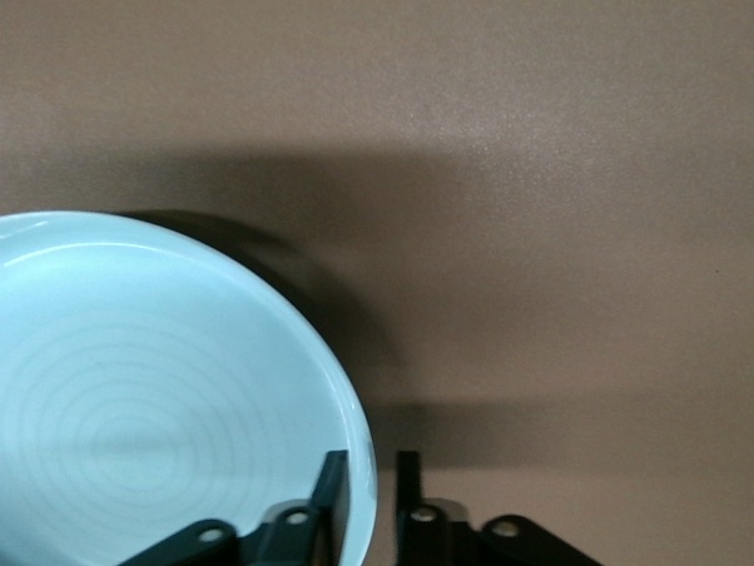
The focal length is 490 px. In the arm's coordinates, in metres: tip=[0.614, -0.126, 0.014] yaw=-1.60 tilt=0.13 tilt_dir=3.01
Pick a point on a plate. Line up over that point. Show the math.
Plate: pixel (173, 397)
Where the gripper would land: (372, 478)
Error right in the image ≈ -0.065 m
Error up in the image ≈ 0.030 m
Image right, in the arm's axes = (cos(yaw), sin(yaw)) = (cos(-1.60), sin(-1.60)) = (-0.029, -1.000)
Image up, in the arm's axes = (-sin(yaw), cos(yaw)) = (1.000, -0.029)
Move = error right × image right + error up × image up = -0.065 × (-0.029, -1.000) + 0.030 × (1.000, -0.029) = (0.032, 0.064) m
Goal = tip + move = (0.614, -0.126) + (0.032, 0.064) = (0.646, -0.062) m
Distance to move = √(0.032² + 0.064²) = 0.072 m
Lined up to begin with (within 0.02 m)? 0.072 ≥ 0.02, so no
